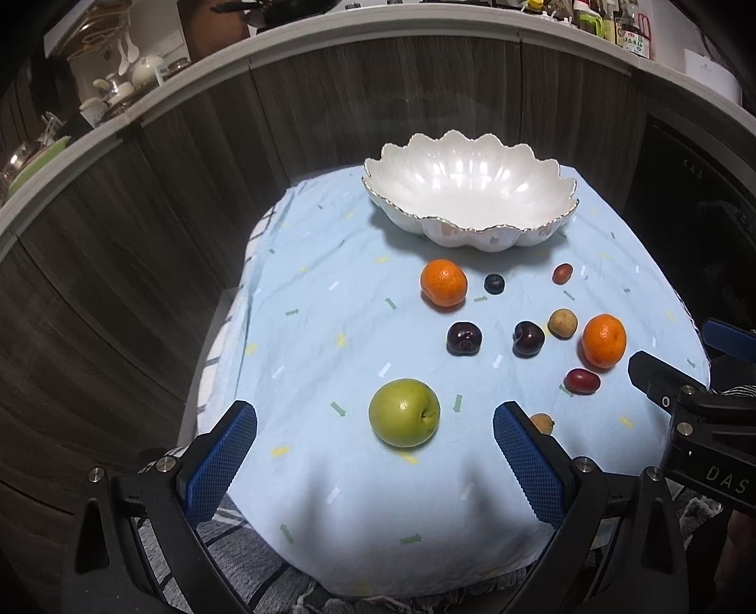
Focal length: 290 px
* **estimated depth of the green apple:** 17.6 centimeters.
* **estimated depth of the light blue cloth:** 27.2 centimeters.
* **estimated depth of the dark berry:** 27.2 centimeters.
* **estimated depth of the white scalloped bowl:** 37.7 centimeters.
